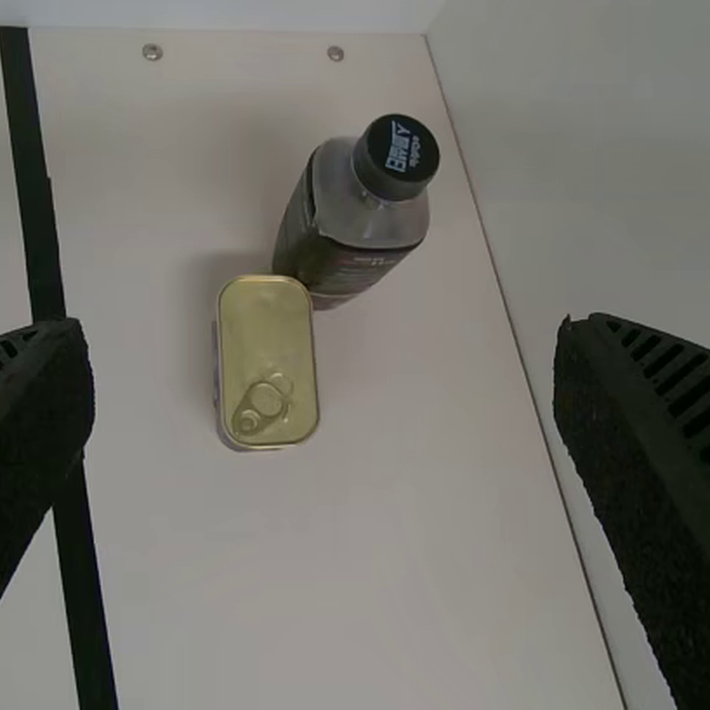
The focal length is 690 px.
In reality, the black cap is 37 mm wide.
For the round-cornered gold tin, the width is 56 mm.
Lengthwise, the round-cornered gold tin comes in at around 100 mm.
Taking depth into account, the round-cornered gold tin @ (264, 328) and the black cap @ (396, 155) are 135 mm apart.
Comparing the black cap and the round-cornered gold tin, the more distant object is the round-cornered gold tin.
